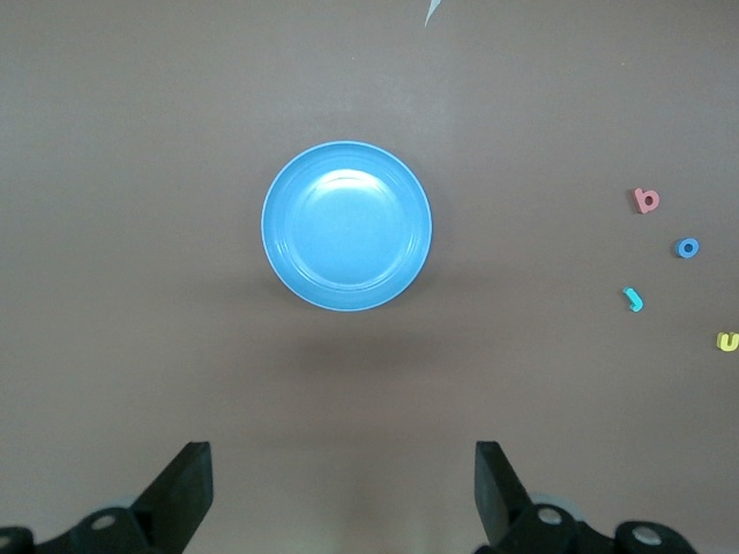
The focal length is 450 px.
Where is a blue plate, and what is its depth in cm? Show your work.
Location: (346, 227)
Edge pixels: (261, 226), (432, 226)
Size in the image = 432 - 261 = 171 px
Real size ≈ 19.9 cm
Distance = focal length × real size / size in the image = 450 × 19.9 / 171 = 52.4 cm
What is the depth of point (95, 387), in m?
0.581
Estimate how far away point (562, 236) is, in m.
0.552
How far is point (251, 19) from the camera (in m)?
0.495
